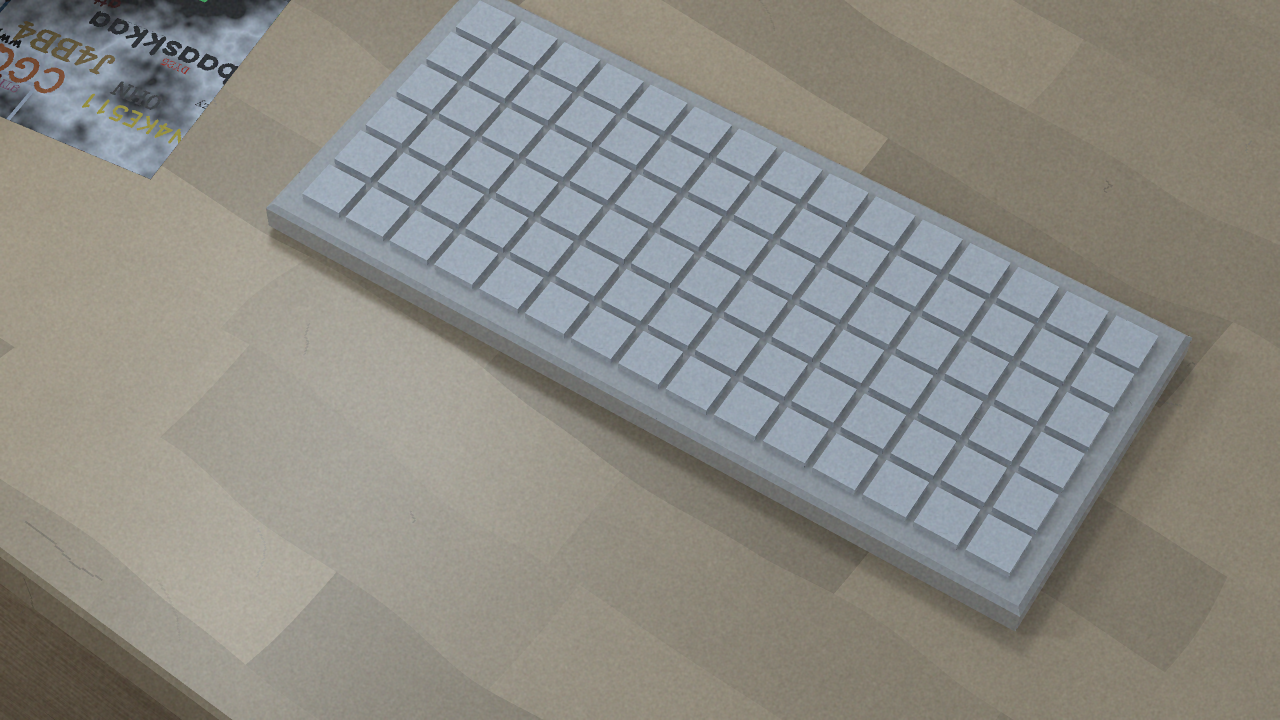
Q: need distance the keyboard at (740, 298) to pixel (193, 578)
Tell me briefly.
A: roughly 20.8 centimeters
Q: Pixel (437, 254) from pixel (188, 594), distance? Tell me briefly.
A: About 14.9 centimeters apart.
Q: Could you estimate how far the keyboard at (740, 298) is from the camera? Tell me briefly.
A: Roughly 82.9 centimeters.
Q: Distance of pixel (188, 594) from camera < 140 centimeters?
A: yes
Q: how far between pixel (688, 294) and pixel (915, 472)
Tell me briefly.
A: About 10.2 centimeters.
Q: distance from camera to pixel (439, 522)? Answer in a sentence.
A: It's about 79.5 centimeters away.
